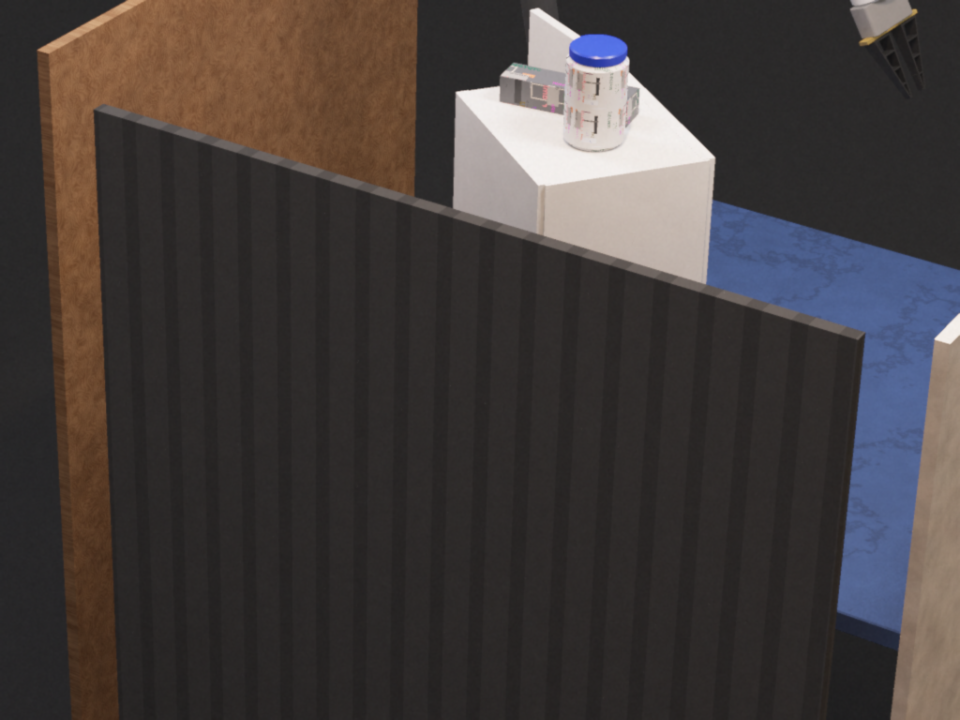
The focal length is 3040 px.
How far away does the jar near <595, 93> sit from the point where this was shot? about 12.7 feet
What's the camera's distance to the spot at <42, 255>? about 20.9 feet
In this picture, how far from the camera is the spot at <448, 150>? about 22.5 feet
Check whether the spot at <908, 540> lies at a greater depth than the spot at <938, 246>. no
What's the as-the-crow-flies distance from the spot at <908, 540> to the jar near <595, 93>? about 2.4 feet
